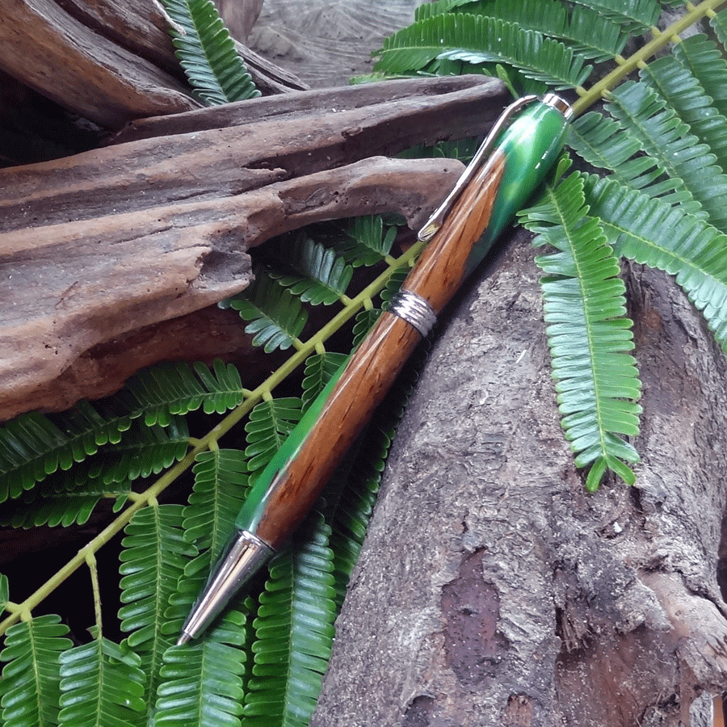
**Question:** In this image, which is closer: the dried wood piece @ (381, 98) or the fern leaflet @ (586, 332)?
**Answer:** the fern leaflet

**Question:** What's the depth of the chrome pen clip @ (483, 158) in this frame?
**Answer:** 19.0 centimeters

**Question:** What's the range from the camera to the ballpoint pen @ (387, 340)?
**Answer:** 17.8 centimeters

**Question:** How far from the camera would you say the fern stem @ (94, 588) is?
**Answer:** 17.6 centimeters

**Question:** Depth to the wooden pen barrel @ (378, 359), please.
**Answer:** 17.7 centimeters

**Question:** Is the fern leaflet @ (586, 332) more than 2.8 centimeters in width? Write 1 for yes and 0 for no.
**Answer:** 0

